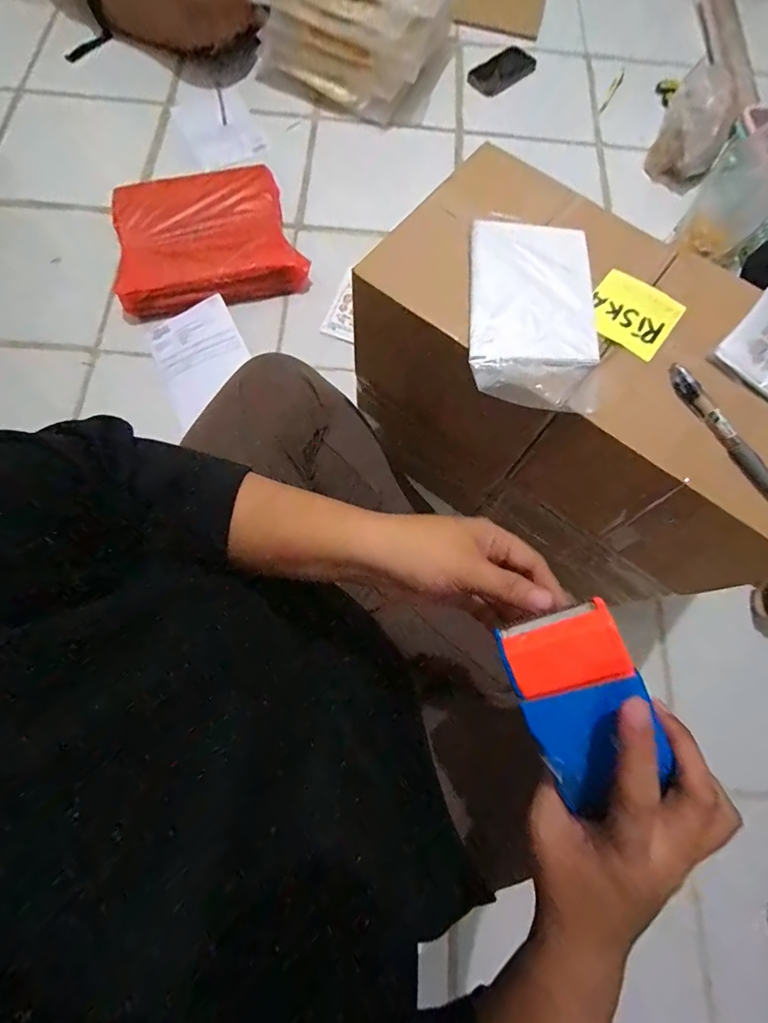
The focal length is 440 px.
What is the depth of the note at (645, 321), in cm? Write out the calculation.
Edge pixels: (594, 290), (672, 330)
Actual size across the view ≈ 7.9 cm
Size in the image = √((672 - 594)² + (330 - 290)²) = 88 px
Distance from the camera = focal length · actual size / size in the image = 440 · 7.9 / 88 = 39.5 cm
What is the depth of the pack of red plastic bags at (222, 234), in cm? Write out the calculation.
Edge pixels: (115, 294), (307, 259)
Actual size across the view ≈ 35.6 cm
Size in the image = √((307 - 115)² + (294 - 259)²) = 195 px
Distance from the camera = focal length · actual size / size in the image = 440 · 35.6 / 195 = 80.3 cm
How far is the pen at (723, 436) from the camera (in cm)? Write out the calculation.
Edge pixels: (669, 369), (767, 487)
Actual size across the view ≈ 12.4 cm
Size in the image = √((767 - 669)² + (487 - 369)²) = 153 px
Distance from the camera = focal length · actual size / size in the image = 440 · 12.4 / 153 = 35.7 cm
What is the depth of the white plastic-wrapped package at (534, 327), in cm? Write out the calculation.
Edge pixels: (536, 224), (536, 409)
Actual size across the view ≈ 16.1 cm
Size in the image = 409 - 224 = 185 px
Distance from the camera = focal length · actual size / size in the image = 440 · 16.1 / 185 = 38.3 cm
